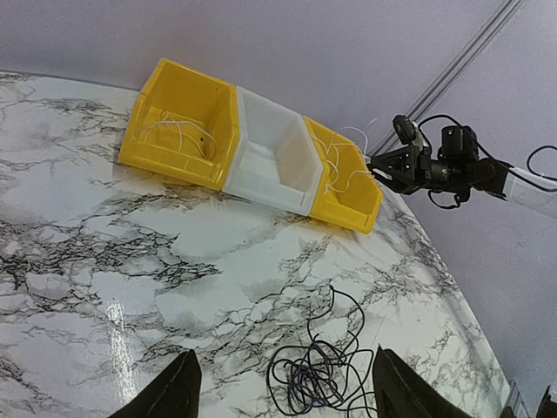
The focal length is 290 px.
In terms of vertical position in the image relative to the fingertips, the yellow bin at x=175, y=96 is further up.
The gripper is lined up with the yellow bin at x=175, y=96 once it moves 0.162 metres to the left and 0.083 metres up.
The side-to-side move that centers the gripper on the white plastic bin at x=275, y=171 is 0.015 metres to the left.
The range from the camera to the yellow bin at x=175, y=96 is 0.390 metres.
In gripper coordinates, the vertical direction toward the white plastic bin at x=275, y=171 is down.
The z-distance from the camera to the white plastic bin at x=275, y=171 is 0.458 metres.
